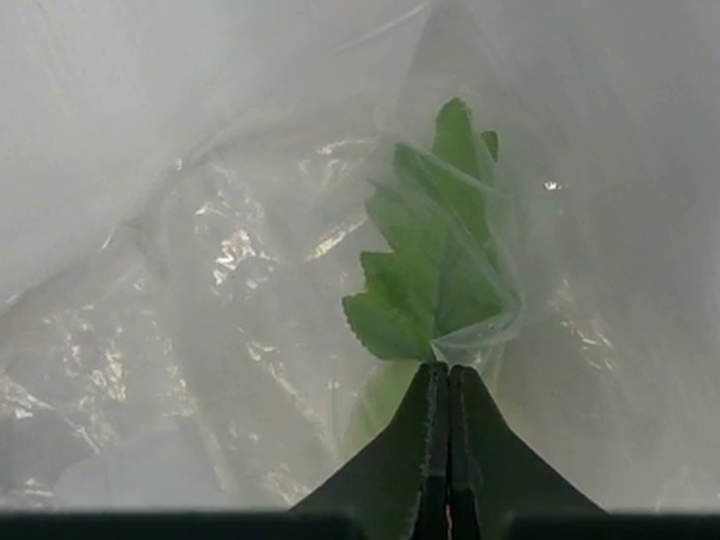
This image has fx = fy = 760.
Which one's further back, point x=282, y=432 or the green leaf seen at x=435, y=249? point x=282, y=432
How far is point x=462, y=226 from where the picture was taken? Roughly 0.184 metres.
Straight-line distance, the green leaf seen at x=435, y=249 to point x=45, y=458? 0.171 metres or so.
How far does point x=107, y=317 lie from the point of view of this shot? Maybe 0.255 metres.
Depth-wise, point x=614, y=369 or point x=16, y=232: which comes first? Point x=614, y=369 is the nearer one.
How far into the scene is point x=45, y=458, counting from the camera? That's 0.274 metres.
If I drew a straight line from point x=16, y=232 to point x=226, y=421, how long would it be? Somewhere around 0.094 metres.
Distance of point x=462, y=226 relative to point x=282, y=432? Somewhere around 0.094 metres.
